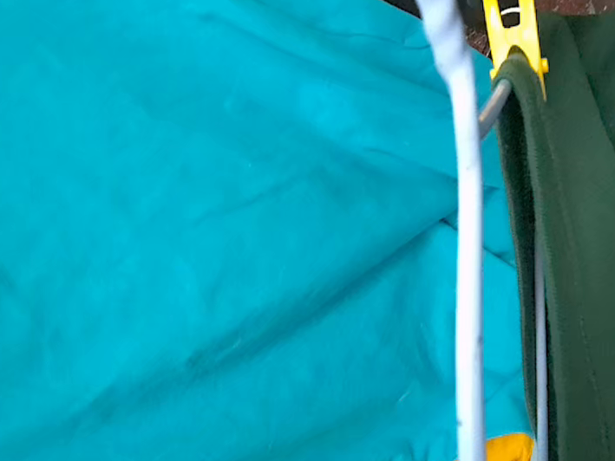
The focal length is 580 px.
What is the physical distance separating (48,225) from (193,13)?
134mm

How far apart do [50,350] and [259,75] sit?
0.592 feet

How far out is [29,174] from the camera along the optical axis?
12.37 inches

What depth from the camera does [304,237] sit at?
0.363 m

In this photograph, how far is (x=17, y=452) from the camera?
29.3 centimetres

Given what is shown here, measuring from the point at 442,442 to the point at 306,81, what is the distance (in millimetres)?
249

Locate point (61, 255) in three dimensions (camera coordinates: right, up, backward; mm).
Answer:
(-106, -9, -312)

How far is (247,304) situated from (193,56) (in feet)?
0.459

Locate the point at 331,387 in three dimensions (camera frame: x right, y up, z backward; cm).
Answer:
(1.9, -9.0, -37.2)

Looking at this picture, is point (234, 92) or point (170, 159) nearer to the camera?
point (170, 159)

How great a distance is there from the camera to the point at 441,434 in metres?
0.408

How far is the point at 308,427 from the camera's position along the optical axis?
1.178 feet

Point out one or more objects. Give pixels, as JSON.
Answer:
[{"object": "pale blue hanger", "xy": [467, 216]}]

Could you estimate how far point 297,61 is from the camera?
38.1cm

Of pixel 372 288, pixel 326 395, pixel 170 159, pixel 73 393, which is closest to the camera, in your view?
pixel 73 393

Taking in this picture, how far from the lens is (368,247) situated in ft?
1.263

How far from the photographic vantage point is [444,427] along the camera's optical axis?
16.12 inches
